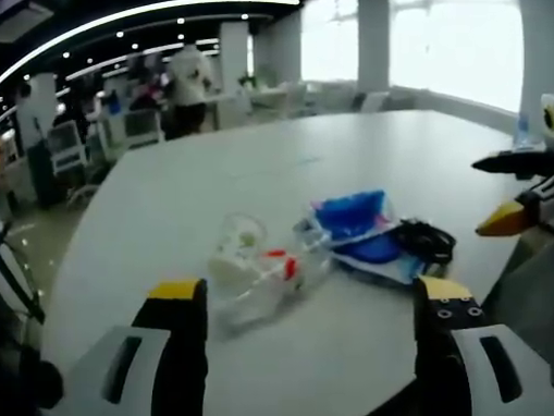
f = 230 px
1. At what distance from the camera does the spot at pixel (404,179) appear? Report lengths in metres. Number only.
0.528
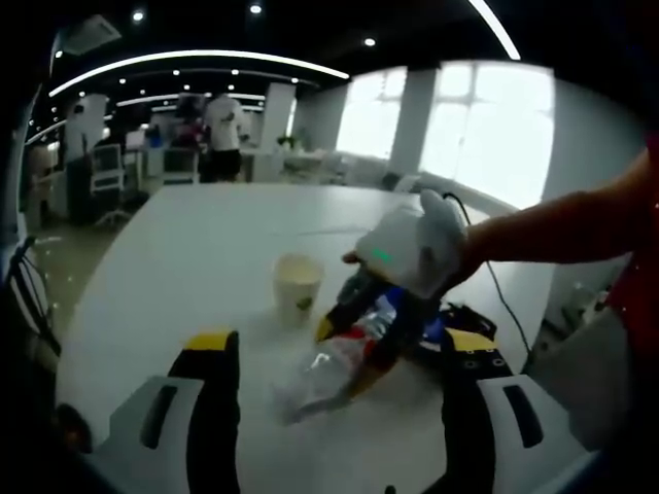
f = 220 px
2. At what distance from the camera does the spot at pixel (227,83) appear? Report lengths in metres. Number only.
4.061
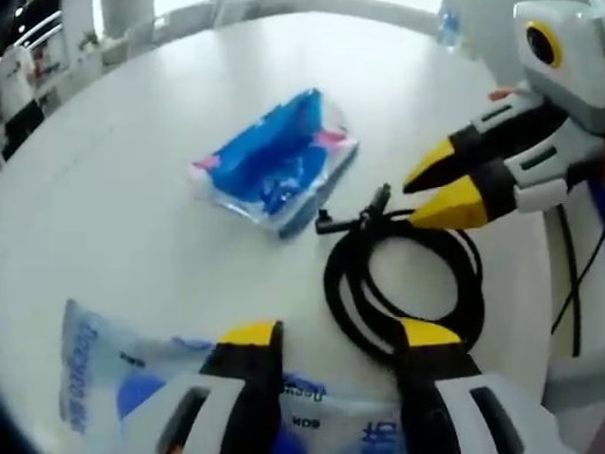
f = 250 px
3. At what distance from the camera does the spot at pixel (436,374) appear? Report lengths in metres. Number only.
0.064
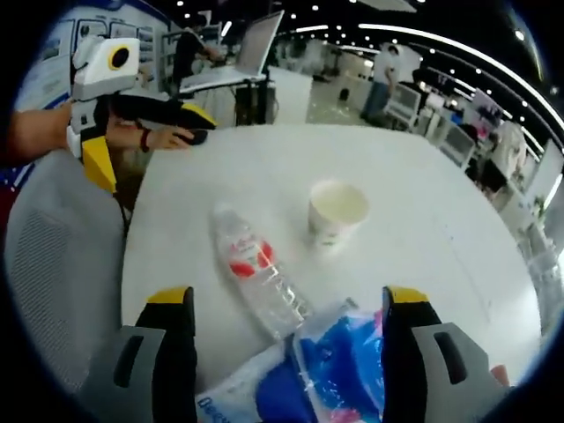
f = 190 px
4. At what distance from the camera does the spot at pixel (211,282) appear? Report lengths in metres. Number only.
0.199
